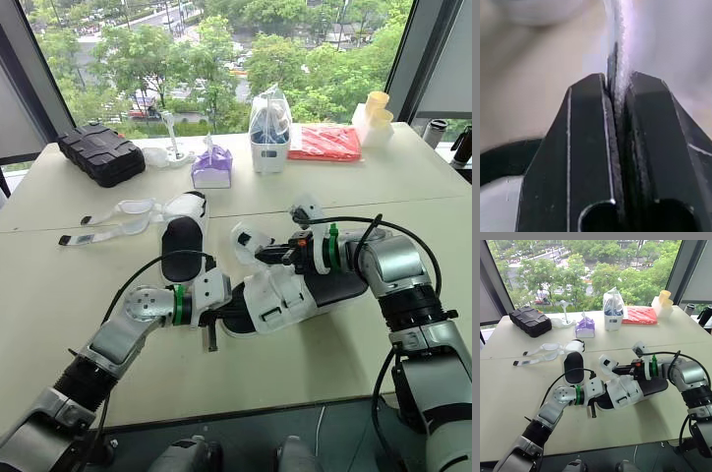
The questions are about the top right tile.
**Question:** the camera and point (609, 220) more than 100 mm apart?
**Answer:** no

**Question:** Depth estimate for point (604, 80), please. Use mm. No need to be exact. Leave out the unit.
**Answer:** 86

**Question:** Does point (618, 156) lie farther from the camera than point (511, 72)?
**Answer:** no

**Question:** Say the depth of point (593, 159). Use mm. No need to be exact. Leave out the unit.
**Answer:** 68

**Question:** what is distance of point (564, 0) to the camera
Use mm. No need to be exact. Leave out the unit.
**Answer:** 213

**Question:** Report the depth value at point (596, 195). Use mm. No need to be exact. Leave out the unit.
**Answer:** 64

